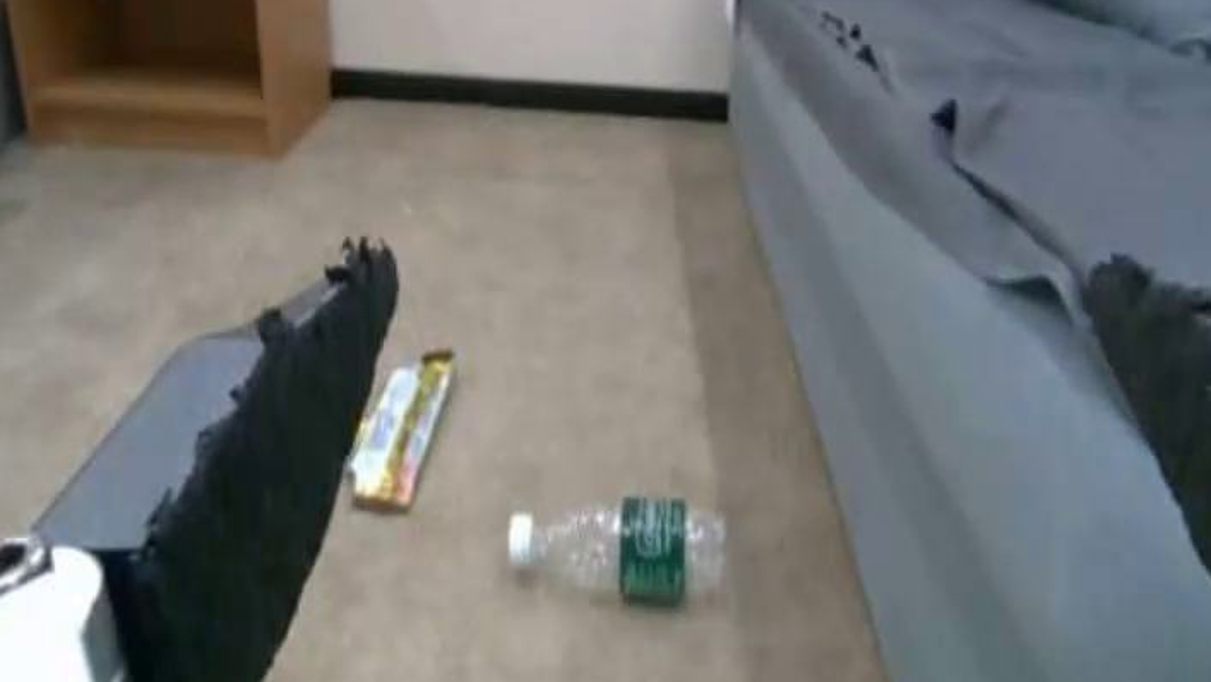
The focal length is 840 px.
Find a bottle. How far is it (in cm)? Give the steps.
Location: (646, 549)
Edges: (508, 544), (722, 555)
Apparent size = sqrt((722 - 508)**2 + (555 - 544)**2) = 214 px
Physical size ~ 18.5 cm
Distance from the camera = focal length * physical size / apparent size = 840 * 18.5 / 214 = 72.6 cm
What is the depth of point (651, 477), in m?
0.828
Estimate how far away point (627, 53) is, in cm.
171.7
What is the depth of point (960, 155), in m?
0.561
